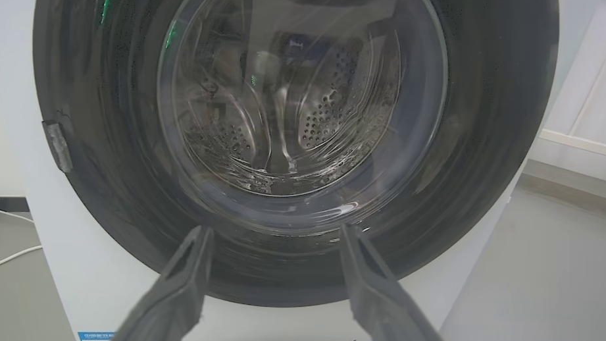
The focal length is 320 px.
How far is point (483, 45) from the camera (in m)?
0.30
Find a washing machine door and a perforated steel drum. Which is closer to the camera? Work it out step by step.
Washing machine door: pixel (487, 118), depth ≈ 33.8 cm
Perforated steel drum: pixel (323, 118), depth ≈ 39.8 cm
Compare the depths: 33.8 < 39.8
Answer: washing machine door
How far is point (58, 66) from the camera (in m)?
0.27
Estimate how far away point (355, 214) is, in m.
0.43
